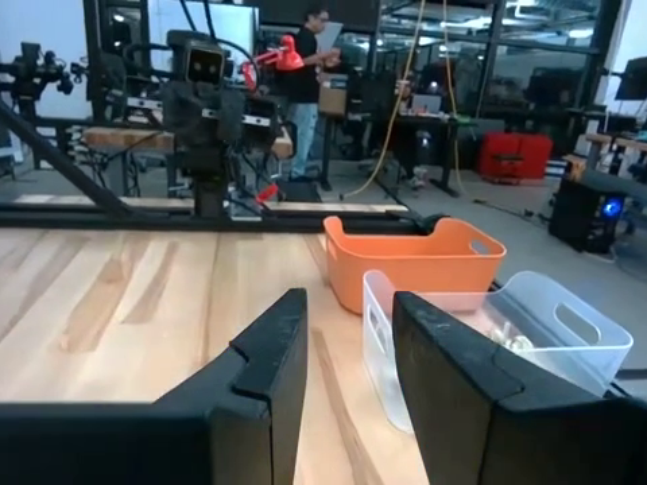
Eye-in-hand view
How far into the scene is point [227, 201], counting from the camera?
2.4 feet.
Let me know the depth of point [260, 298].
1.7 feet.
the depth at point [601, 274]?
9.6 feet.
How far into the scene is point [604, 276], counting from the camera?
9.5 feet.
